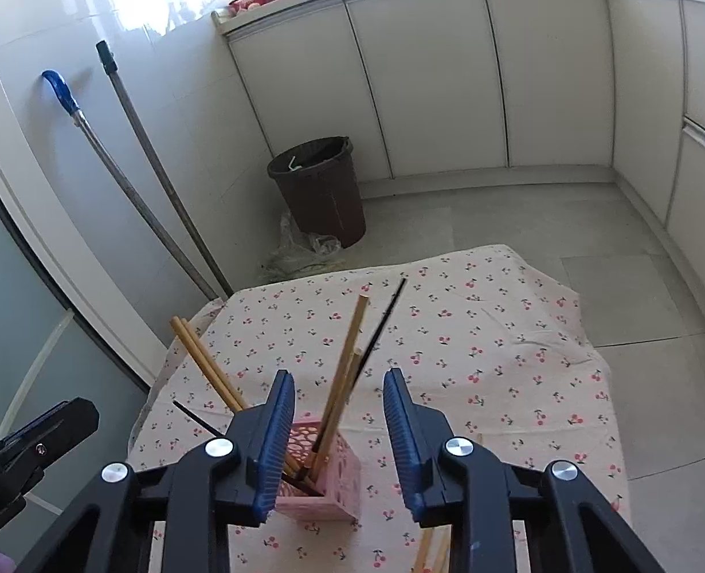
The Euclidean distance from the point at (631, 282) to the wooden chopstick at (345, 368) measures 84.4 cm.
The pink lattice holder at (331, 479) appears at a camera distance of 23.4 cm.
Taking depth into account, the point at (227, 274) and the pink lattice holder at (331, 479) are 77.2 cm apart.
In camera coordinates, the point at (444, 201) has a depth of 115.5 cm.
